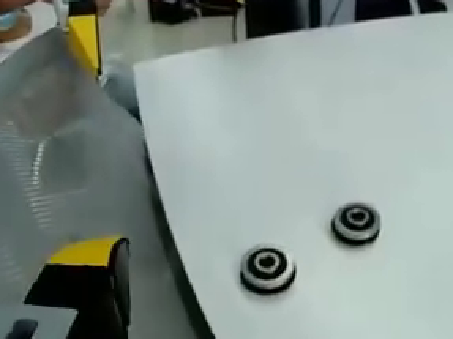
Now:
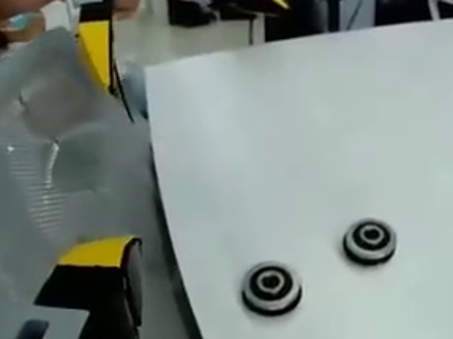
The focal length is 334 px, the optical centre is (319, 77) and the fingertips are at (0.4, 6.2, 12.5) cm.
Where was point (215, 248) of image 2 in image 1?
[211, 233]
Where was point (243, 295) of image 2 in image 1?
[241, 275]
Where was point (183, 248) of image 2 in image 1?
[180, 234]
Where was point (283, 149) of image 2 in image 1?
[271, 140]
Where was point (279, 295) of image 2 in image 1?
[275, 274]
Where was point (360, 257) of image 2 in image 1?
[348, 238]
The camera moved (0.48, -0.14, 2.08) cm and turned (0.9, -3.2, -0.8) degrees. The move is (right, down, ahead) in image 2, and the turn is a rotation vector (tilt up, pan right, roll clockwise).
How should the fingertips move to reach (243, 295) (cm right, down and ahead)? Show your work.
Same point in image 1: (241, 275)
Lens distortion: too large to triangulate
Depth by eye ≈ 20.3 cm
Right of the camera ≈ -5.5 cm
Down from the camera ≈ 16.0 cm
Offset = (right, down, depth) − fingertips = (-5.5, 16.0, 20.3) − (0.4, 6.2, 12.5) = (-5.9, 9.8, 7.8) cm
Between the fingers? no
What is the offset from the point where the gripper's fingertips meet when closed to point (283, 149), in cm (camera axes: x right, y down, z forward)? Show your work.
Same point in image 1: (271, 140)
Lens distortion: small
Without the rotation = (271, 140) rotated by (-0.9, 3.2, 0.8) degrees = (289, 144)
Disparity in x = 289 − 283 = 6 px, too small to triangulate
Depth by eye ≈ 38.6 cm
Right of the camera = (x − centre x) × depth / focal length = (283 − 319) × 38.6 / 334 = -4.2 cm
Down from the camera = (y − centre y) × depth / focal length = (149 − 77) × 38.6 / 334 = 8.3 cm
Offset = (right, down, depth) − fingertips = (-4.2, 8.3, 38.6) − (0.4, 6.2, 12.5) = (-4.6, 2.1, 26.1) cm
Between the fingers? no
